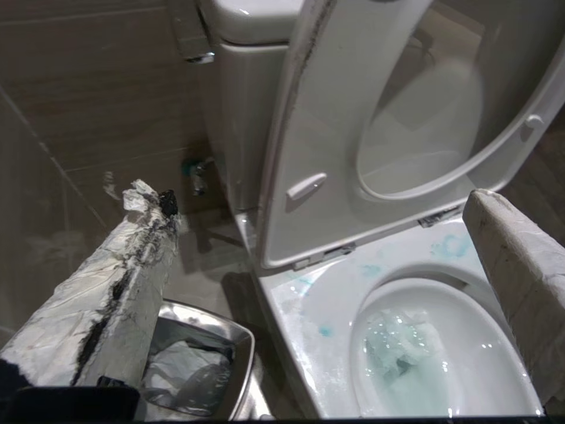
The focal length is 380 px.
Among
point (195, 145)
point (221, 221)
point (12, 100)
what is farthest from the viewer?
point (221, 221)

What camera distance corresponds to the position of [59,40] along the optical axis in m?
0.522

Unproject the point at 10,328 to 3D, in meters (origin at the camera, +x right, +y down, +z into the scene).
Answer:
(-0.305, 0.131, 0.430)

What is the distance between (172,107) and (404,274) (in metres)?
0.495

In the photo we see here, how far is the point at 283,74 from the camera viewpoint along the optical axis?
0.293 meters

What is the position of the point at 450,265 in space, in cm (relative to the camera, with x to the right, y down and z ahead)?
(25.1, 7.9, 55.7)

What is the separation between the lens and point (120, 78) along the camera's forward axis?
61.0 cm

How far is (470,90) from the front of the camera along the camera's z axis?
0.407m

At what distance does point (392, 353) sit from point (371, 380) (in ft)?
0.196

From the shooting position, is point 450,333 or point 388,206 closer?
point 388,206

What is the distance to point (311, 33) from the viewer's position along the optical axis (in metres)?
0.256

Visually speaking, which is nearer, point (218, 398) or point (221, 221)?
point (218, 398)

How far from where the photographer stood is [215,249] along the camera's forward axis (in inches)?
39.47

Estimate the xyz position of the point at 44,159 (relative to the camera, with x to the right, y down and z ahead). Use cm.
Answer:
(-41.5, -9.2, 67.4)

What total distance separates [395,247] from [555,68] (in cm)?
29.0

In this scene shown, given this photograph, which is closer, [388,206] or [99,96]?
[388,206]

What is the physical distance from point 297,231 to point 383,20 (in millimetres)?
248

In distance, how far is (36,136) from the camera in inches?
25.75

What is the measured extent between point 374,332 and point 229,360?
24.8cm

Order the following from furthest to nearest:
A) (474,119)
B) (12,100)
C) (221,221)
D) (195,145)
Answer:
(221,221) > (195,145) > (12,100) > (474,119)

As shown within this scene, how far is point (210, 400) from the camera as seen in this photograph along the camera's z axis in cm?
58.0

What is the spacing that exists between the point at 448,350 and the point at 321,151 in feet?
1.575

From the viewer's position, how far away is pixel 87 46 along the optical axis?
544 millimetres
